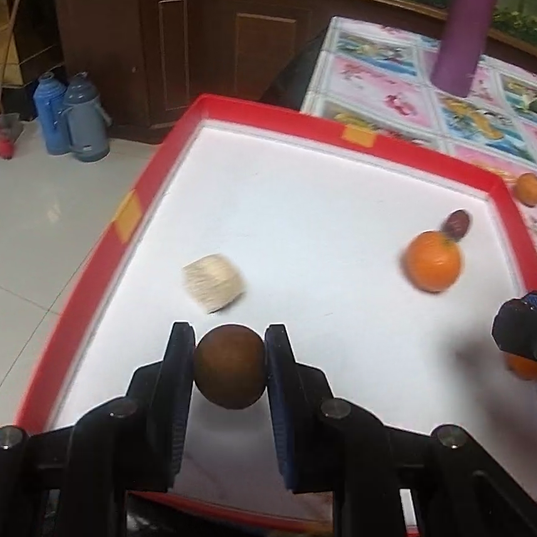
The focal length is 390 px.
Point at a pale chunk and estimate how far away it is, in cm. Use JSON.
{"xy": [213, 282], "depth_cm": 17.4}
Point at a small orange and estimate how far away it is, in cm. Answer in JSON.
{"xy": [530, 188], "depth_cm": 27.6}
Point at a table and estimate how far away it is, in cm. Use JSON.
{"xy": [471, 117], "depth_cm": 40.5}
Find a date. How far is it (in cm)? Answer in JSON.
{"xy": [457, 223], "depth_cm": 23.1}
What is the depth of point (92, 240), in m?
1.28
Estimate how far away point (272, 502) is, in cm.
12.7
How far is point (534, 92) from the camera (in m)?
0.48
